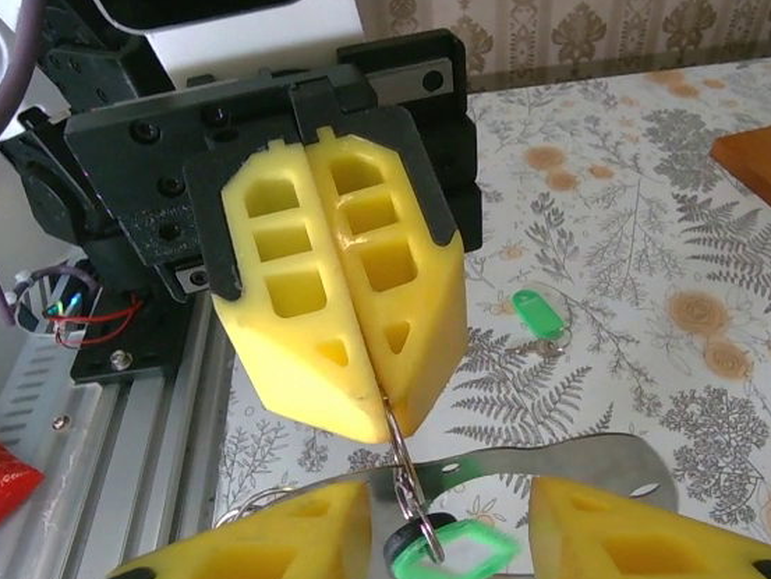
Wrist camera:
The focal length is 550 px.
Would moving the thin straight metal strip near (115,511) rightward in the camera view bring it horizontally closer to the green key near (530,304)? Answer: Yes
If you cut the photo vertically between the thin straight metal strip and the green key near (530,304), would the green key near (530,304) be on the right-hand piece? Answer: Yes
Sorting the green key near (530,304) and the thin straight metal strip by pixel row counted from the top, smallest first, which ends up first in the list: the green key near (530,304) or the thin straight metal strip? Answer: The green key
